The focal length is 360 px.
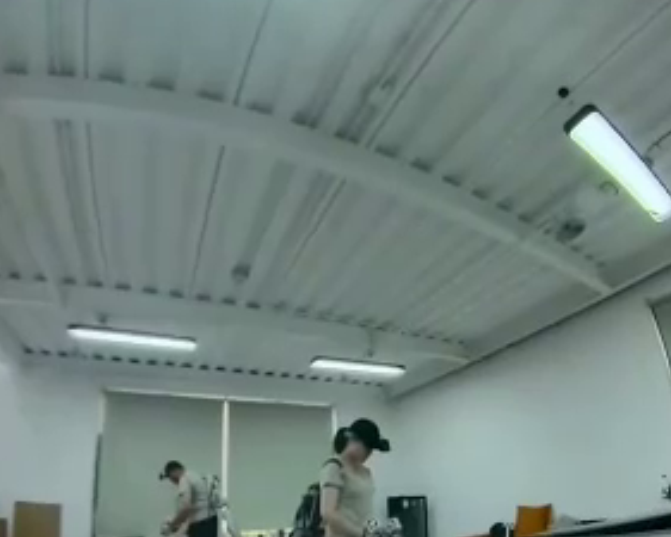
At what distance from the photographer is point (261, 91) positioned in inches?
71.94

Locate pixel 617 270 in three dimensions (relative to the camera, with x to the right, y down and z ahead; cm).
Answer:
(265.1, -13.8, 302.5)

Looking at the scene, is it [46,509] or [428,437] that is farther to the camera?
[428,437]

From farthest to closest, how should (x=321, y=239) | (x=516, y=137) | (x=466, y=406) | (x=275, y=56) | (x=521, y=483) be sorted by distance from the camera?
1. (x=466, y=406)
2. (x=521, y=483)
3. (x=321, y=239)
4. (x=516, y=137)
5. (x=275, y=56)

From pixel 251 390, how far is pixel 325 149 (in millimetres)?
4037

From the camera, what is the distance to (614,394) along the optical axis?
2950 mm

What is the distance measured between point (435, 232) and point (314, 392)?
3.61m

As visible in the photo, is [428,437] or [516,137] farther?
[428,437]

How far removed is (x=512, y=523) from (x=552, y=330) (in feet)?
7.63

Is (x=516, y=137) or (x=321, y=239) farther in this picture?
(x=321, y=239)

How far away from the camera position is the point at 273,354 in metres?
4.59

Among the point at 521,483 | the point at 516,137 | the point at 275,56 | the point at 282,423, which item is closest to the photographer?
the point at 275,56

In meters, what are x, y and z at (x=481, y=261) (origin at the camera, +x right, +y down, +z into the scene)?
(1.252, -0.101, 3.087)

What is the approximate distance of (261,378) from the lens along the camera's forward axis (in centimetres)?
515.3

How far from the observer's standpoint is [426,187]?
7.206ft

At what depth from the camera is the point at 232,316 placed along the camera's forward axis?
341.9 centimetres

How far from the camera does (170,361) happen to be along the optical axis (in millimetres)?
4522

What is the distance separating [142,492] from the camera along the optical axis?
3656 mm

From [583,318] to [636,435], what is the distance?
53.07 inches

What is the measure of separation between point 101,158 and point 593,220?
341.5 centimetres

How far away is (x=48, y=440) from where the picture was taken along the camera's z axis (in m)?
3.39

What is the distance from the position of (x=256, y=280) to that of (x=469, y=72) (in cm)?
223.3

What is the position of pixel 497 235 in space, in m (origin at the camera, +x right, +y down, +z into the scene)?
(1.109, -0.268, 2.457)
